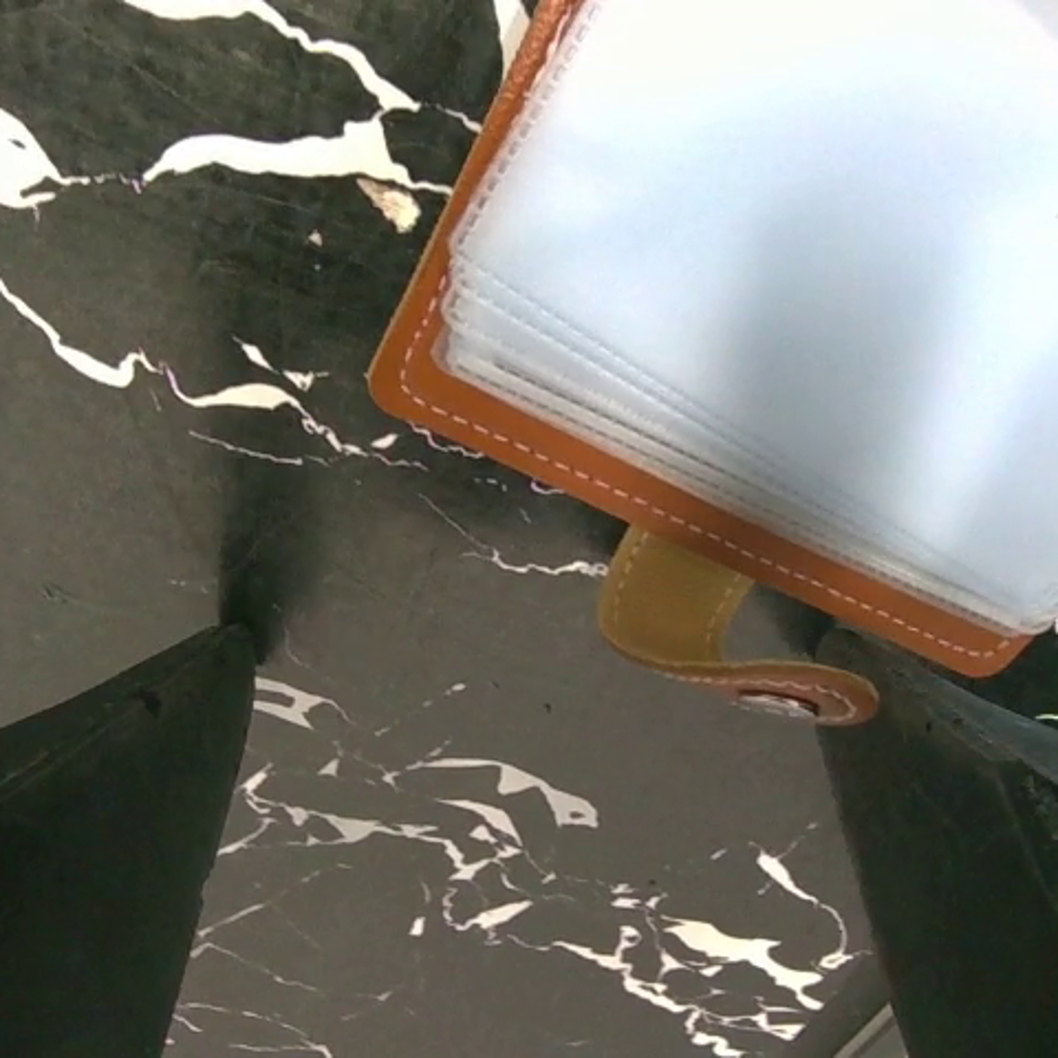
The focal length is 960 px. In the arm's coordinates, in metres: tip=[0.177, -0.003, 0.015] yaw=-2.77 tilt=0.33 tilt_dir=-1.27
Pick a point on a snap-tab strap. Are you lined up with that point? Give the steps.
Snap-tab strap: pixel (673, 594)
Going straight down, the gripper lands at: (527, 644)
Gap right in the image ≈ 0.022 m
Gap up in the image ≈ 0.014 m
Image right, in the arm's axes = (cos(yaw), sin(yaw)) = (cos(-2.77), sin(-2.77)) = (-0.932, -0.363)
Image up, in the arm's axes = (-sin(yaw), cos(yaw)) = (0.363, -0.932)
Move = gap right × image right + gap up × image up = 0.022 × (-0.932, -0.363) + 0.014 × (0.363, -0.932) = (-0.015, -0.021) m
New position = tip + move = (0.177, -0.003) + (-0.015, -0.021) = (0.162, -0.024) m
Distance to move = √((-0.015)² + (-0.021)²) = 0.026 m
Lined up (within 0.02 m)? 0.026 ≥ 0.02, so no
